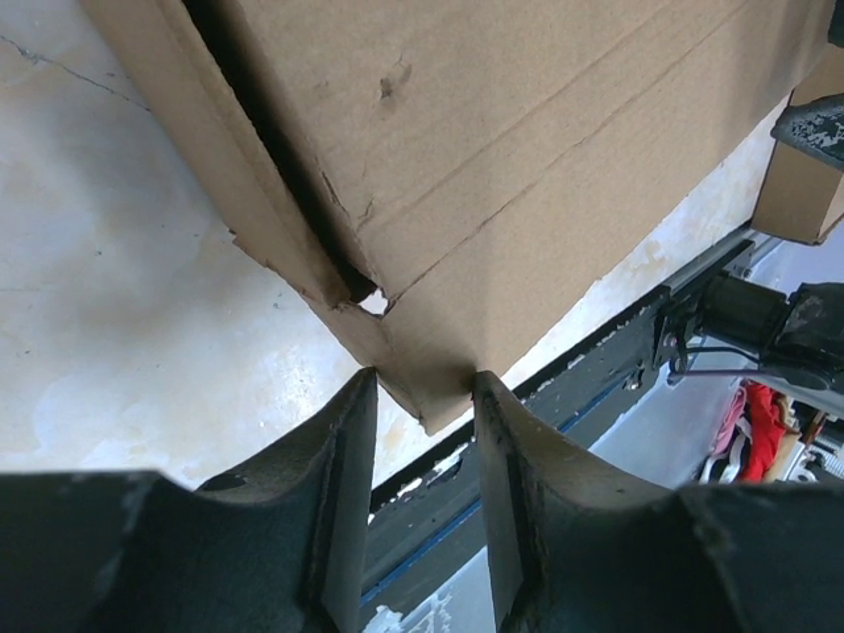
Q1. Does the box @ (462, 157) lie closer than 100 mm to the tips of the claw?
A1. yes

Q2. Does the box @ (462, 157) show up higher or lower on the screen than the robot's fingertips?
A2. higher

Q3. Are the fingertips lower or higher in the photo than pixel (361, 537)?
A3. higher

